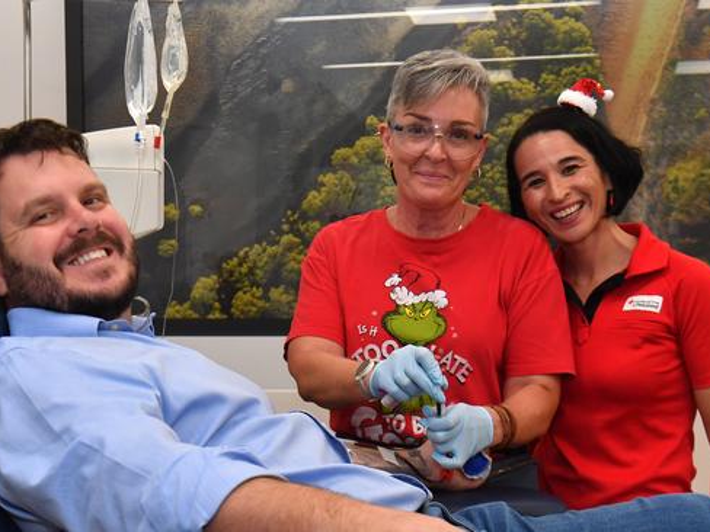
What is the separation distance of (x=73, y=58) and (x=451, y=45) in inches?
57.5

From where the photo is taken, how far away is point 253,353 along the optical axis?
297 cm

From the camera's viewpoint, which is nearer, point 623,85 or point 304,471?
point 304,471

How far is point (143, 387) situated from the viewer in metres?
1.10

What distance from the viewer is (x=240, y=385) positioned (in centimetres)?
129

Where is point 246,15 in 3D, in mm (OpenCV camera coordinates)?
(-413, -955, 2985)

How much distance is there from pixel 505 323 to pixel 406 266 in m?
0.24

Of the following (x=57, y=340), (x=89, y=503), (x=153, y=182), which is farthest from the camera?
(x=153, y=182)

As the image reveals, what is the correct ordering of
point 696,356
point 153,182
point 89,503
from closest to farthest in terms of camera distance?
point 89,503 < point 696,356 < point 153,182

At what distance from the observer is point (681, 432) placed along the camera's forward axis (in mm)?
1694

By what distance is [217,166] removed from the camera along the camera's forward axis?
3.00 metres

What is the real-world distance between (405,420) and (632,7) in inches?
78.0

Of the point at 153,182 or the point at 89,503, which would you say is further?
the point at 153,182

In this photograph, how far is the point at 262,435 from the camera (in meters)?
1.19

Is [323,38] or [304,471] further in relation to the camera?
[323,38]

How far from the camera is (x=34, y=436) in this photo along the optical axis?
1.01m

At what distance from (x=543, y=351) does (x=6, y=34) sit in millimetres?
2383

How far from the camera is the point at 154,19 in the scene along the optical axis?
300cm

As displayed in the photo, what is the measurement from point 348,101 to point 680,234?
130 cm

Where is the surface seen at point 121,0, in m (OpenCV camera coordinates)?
(-0.91, -1.03, 3.03)

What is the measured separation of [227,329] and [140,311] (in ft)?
1.10

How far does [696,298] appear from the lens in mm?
1664

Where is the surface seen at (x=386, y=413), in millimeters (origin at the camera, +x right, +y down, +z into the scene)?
(66, 312, 1672)
